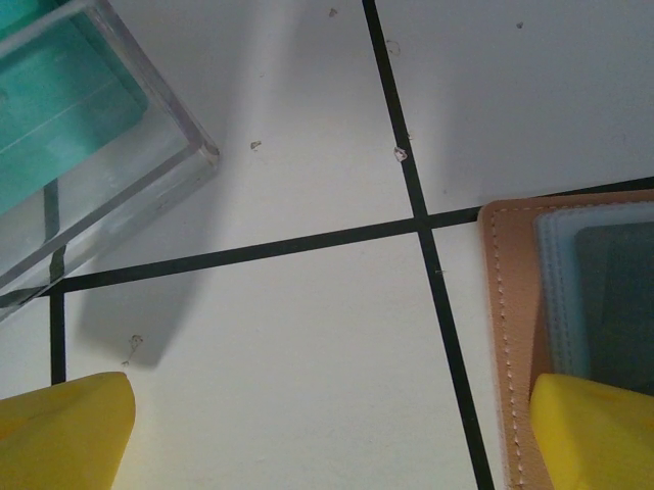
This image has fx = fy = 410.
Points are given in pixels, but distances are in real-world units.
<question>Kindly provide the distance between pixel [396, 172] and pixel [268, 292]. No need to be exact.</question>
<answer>2 inches</answer>
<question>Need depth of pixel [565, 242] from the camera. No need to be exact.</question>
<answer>4 inches</answer>
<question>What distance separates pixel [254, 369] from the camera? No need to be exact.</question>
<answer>4 inches</answer>
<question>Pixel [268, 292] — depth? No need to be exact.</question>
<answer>4 inches</answer>
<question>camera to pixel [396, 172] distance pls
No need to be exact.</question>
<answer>4 inches</answer>
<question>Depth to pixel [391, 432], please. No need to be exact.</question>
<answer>4 inches</answer>
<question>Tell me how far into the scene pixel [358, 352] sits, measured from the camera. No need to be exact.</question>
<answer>4 inches</answer>
